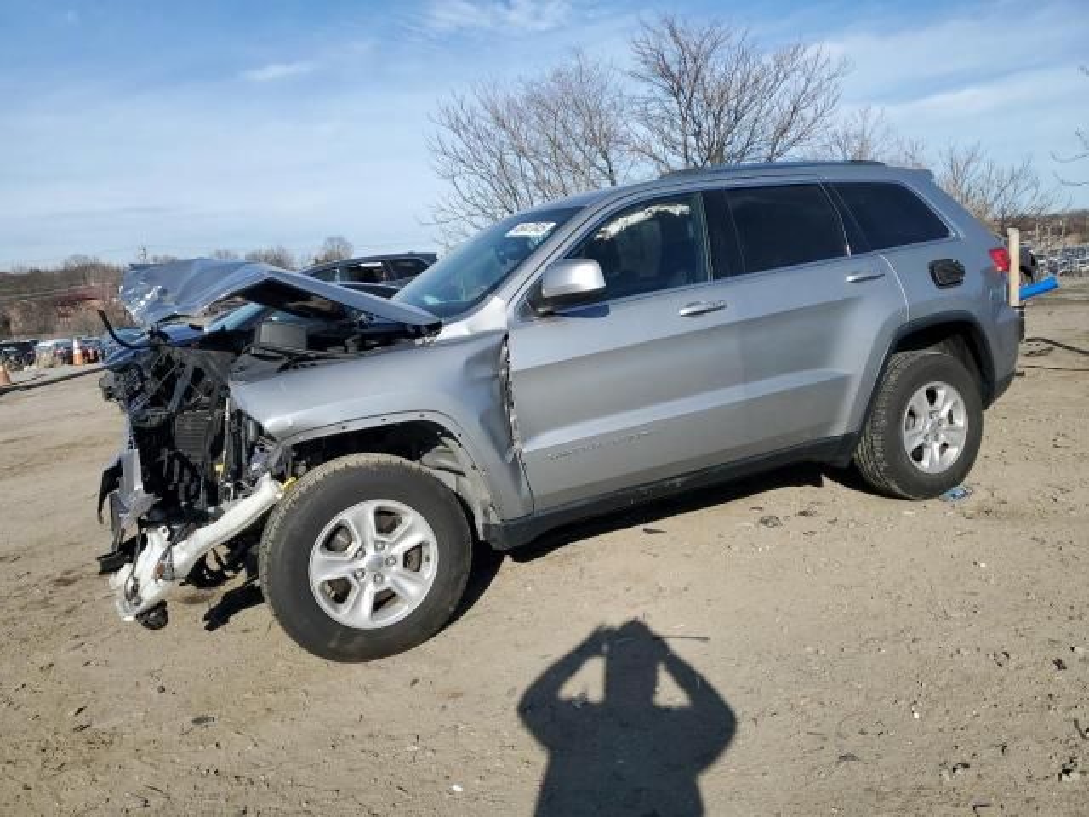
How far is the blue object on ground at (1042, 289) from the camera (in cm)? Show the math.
Edges: (1019, 295), (1059, 280)
Physical size ≈ 35.3 cm
Size in pixels = √((1059 − 1019)² + (295 − 280)²) = 43 px
Focal length ≈ 830 px
Depth = focal length × physical size / size in pixels = 830 × 35.3 / 43 = 681.4 cm
